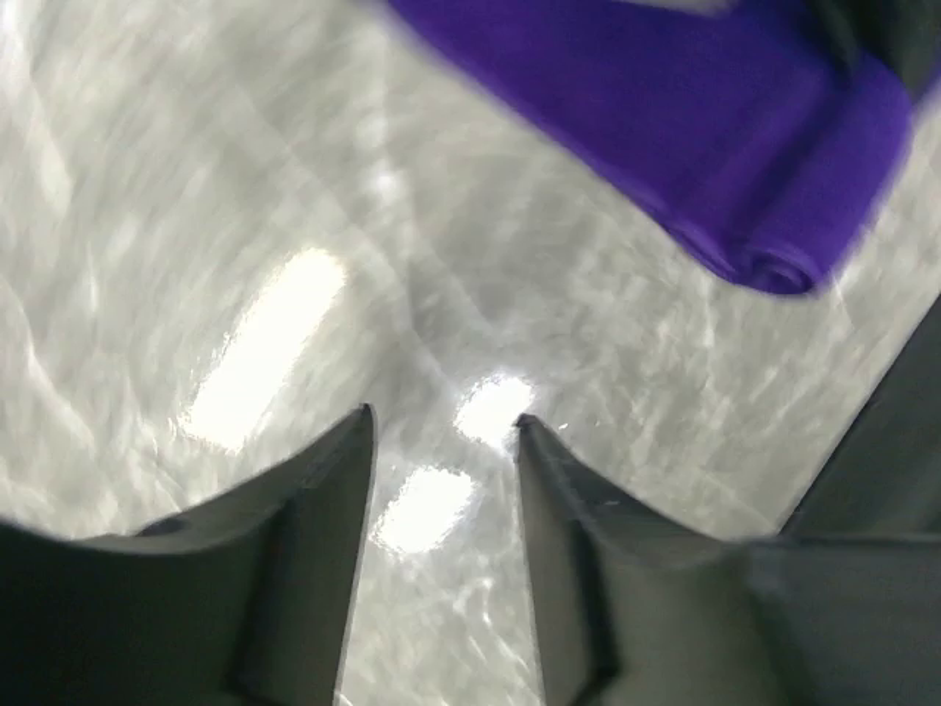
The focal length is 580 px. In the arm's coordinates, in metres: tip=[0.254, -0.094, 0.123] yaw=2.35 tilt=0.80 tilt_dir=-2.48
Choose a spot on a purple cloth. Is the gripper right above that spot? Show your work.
Purple cloth: at (724, 121)
Spot straight below the gripper: (428, 371)
Gap right in the image ≈ 0.133 m
Gap up in the image ≈ 0.115 m
Image right, in the arm's axes = (cos(yaw), sin(yaw)) = (cos(2.35), sin(2.35)) = (-0.703, 0.711)
Image up, in the arm's axes = (-sin(yaw), cos(yaw)) = (-0.711, -0.703)
Move = gap right × image right + gap up × image up = 0.133 × (-0.703, 0.711) + 0.115 × (-0.711, -0.703) = (-0.175, 0.014) m
Target = tip + move = (0.254, -0.094) + (-0.175, 0.014) = (0.079, -0.080) m
Distance to move = √((-0.175)² + 0.014²) = 0.176 m
Lined up (within 0.02 m)? 0.176 ≥ 0.02, so no
